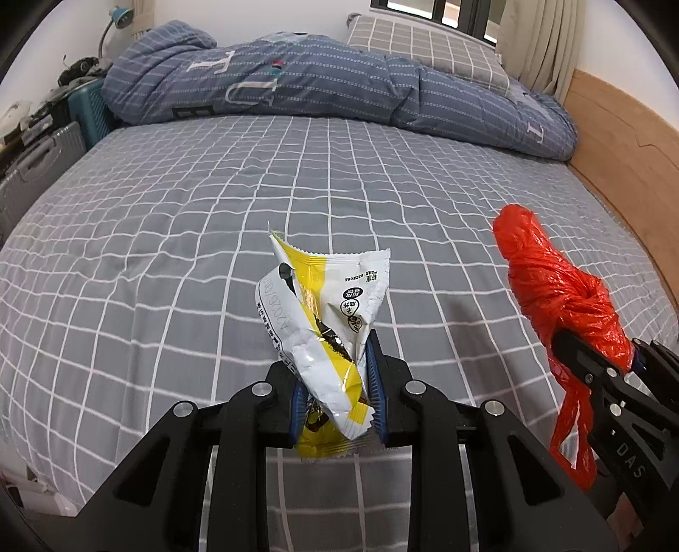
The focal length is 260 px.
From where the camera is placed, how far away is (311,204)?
32.1 centimetres

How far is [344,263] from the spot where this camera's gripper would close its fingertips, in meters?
0.04

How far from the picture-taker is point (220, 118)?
60.3 centimetres

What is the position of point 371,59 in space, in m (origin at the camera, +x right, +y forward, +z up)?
(0.095, 0.522, 0.598)

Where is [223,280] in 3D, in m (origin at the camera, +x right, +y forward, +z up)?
(-0.102, 0.221, -0.001)

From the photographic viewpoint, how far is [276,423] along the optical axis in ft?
0.21

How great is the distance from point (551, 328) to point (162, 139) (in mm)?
805

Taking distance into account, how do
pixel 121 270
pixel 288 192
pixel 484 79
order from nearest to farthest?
1. pixel 121 270
2. pixel 288 192
3. pixel 484 79

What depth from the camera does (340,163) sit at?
430 mm

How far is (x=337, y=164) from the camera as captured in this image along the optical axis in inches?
16.61

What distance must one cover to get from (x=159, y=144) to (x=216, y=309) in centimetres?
56.8

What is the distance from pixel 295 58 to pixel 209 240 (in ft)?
1.98

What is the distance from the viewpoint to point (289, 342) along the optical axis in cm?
8.0

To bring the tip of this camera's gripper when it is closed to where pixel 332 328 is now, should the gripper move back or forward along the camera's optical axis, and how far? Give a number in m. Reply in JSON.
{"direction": "back", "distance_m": 0.022}

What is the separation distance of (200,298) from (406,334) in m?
0.18

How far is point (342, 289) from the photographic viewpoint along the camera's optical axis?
0.12m

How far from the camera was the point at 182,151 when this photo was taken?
43.9cm

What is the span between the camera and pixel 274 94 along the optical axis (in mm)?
564

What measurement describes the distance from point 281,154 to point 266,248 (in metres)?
0.27

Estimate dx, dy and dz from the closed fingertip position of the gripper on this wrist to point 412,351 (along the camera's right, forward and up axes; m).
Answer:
(0.062, 0.071, -0.025)

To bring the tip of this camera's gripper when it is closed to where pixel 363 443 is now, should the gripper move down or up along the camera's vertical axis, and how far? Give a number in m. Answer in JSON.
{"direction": "down", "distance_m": 0.032}

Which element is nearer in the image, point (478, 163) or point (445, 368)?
point (445, 368)

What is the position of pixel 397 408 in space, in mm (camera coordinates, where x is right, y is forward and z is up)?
(18, 69, -38)

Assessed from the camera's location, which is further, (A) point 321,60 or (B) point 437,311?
(A) point 321,60

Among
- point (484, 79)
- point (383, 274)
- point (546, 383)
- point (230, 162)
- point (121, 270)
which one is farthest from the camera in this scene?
point (484, 79)

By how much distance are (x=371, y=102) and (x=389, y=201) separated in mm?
442

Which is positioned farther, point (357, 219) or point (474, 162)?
point (474, 162)
